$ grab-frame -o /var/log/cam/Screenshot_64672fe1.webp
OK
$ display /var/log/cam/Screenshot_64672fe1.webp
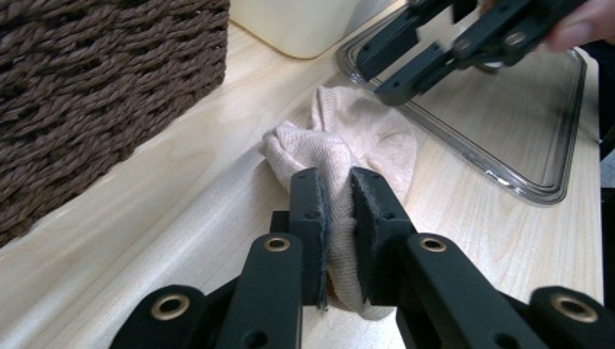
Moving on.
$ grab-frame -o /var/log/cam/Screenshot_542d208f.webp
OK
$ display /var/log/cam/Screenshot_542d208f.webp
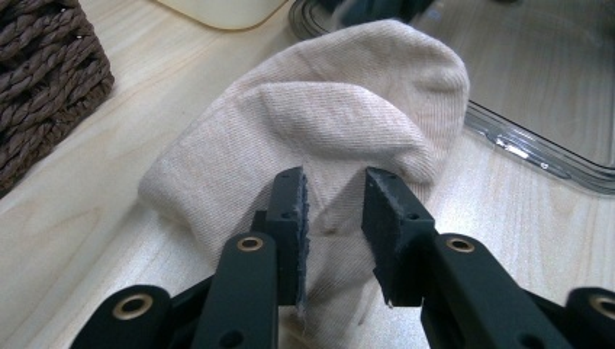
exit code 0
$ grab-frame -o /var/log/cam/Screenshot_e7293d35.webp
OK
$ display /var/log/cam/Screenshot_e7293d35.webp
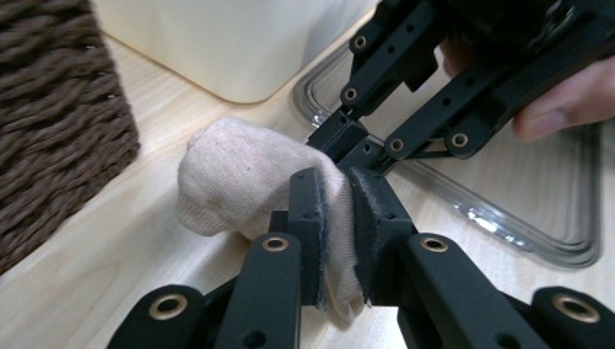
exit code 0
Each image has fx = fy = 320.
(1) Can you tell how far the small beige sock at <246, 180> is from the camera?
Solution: Approx. 89 mm
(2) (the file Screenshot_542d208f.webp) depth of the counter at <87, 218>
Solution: Approx. 112 mm
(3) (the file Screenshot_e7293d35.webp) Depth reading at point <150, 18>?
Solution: Approx. 174 mm
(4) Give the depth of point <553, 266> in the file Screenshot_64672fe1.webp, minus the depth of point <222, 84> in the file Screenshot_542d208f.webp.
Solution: 42 mm
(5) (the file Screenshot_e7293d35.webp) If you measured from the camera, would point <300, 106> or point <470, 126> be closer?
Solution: Point <470, 126>
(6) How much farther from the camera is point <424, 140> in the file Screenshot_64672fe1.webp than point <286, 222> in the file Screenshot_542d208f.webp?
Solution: 161 mm
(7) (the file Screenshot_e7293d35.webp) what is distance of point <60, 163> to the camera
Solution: Approx. 120 mm
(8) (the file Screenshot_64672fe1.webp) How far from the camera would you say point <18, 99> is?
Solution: Approx. 102 mm
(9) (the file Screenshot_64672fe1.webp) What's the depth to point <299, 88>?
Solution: Approx. 227 mm
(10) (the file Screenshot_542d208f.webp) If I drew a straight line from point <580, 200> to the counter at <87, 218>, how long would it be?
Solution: Approx. 208 mm
